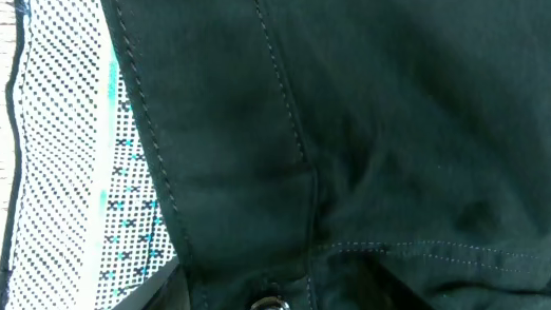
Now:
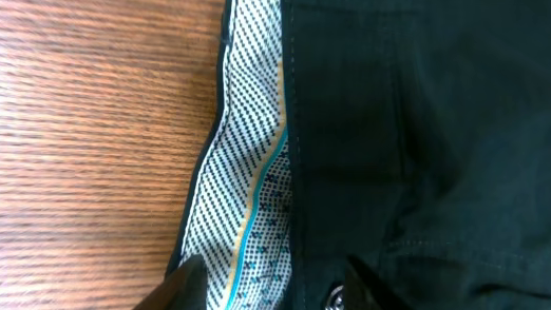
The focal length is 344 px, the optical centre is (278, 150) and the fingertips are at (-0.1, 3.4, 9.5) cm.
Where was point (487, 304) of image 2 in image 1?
[449, 303]
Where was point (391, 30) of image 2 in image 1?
out of view
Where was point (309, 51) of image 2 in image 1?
[150, 25]
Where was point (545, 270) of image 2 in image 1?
[528, 264]
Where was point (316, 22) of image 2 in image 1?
out of view
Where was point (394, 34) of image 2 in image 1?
out of view
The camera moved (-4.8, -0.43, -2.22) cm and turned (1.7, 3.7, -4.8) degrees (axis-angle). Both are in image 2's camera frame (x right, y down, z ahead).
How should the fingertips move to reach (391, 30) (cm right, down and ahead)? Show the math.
Match in image 1: out of view, so can't triangulate
Estimated depth ≈ 12.1 cm
Right of the camera = (x - centre x) * depth / focal length = (391 - 278) * 12.1 / 344 = 4.0 cm
Down from the camera = (y - centre y) * depth / focal length = (30 - 150) * 12.1 / 344 = -4.2 cm
From the fingertips = (right, down, depth) - fingertips = (4.0, -4.2, 12.1) - (-0.1, 3.4, 9.5) = (4.1, -7.6, 2.6) cm
Between the fingers? no
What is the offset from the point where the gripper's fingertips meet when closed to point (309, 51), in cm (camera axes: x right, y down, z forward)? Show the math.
Match in image 1: (150, 25)
Lens distortion: small
Without the rotation = (150, 25) rotated by (-1.7, -3.7, 4.8) degrees = (136, 22)
Disparity in x = 136 - 309 = -173 px
Pixels from centre = 136 - 278 = -142 px
Depth = (focal length * move right - pixels from centre * move ahead) / disparity = (344 * (-4.8) - (-142) * (-2.22)) / (-173) = (-1651.2 - 315.24) / (-173) = -1966.44 / (-173) = 11.4 cm
Right of the camera = (x - centre x) * depth / focal length = (309 - 278) * 11.4 / 344 = 1.0 cm
Down from the camera = (y - centre y) * depth / focal length = (51 - 150) * 11.4 / 344 = -3.3 cm
From the fingertips = (right, down, depth) - fingertips = (1.0, -3.3, 11.4) - (-0.1, 3.4, 9.5) = (1.1, -6.7, 1.9) cm
Between the fingers? no
